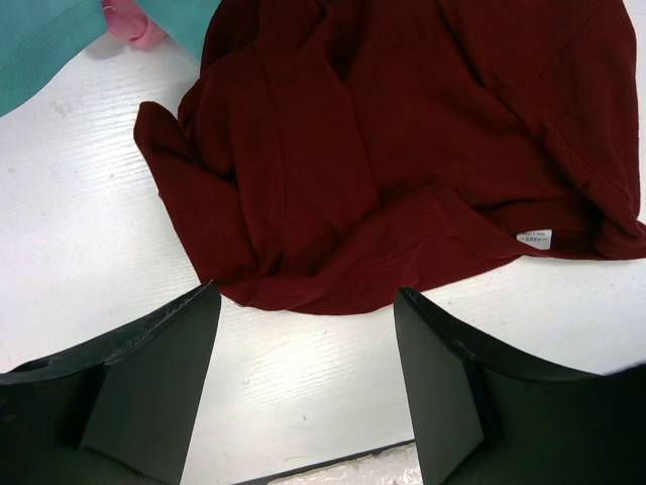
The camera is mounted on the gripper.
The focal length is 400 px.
is pixel column 126, row 336 more distant from the lens than pixel column 396, row 150
no
Is the t-shirt at column 404, row 152 located more distant from the camera compared to pixel column 450, row 294?
no
Is pixel column 368, row 141 nearer to the point the photo was taken from than pixel column 153, row 432?
no
What's the length of the vector from pixel column 396, row 150 to the t-shirt at column 404, row 152 in centimetres? Just the number.
0.7
Could you estimate how far pixel column 232, row 150 is from the camera in centimetres? Just the number.
24.6
What's the depth to pixel column 298, row 47 in centimetres? Just the number.
22.9
What is the Euclidean distance between pixel column 450, row 294 and pixel column 368, row 141 in centimetres? Just the number.
14.5
Estimate the real-world distance between pixel column 232, row 150 and pixel column 153, row 432. (Unit: centimetres) Just the number.
18.5
